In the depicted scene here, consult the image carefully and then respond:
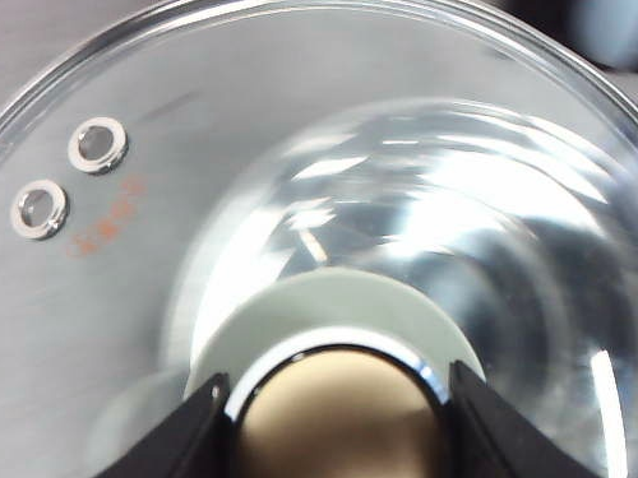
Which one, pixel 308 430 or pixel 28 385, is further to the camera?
pixel 28 385

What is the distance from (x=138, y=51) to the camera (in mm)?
185

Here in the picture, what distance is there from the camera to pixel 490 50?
0.627ft

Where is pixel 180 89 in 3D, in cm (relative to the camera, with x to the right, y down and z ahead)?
(-4.5, -4.9, 19.2)

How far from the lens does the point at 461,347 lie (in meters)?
0.159

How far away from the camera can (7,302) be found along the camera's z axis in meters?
0.188

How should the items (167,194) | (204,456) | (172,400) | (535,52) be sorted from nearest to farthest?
1. (204,456)
2. (535,52)
3. (167,194)
4. (172,400)

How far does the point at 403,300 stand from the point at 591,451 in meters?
0.111

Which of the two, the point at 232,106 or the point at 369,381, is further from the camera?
the point at 232,106

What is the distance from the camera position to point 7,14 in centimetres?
40.9

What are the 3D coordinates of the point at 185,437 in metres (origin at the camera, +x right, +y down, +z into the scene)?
(-0.021, 0.032, 0.094)

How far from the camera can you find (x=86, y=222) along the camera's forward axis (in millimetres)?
197

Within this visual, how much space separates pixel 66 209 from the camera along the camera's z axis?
0.633 feet

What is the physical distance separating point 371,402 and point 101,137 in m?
0.127

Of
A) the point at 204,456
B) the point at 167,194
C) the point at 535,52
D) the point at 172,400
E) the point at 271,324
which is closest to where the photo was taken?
the point at 204,456

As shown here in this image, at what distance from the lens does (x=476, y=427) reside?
9.7 centimetres

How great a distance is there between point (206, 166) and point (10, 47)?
27.7 centimetres

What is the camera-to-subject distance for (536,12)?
38.0 centimetres

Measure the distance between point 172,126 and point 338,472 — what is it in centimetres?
13.3

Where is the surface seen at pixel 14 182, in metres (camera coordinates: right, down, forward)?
(-0.093, -0.017, 0.183)

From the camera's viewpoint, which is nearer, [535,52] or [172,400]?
[535,52]

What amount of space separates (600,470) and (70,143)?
0.202 metres

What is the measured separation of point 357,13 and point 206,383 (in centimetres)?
13.3
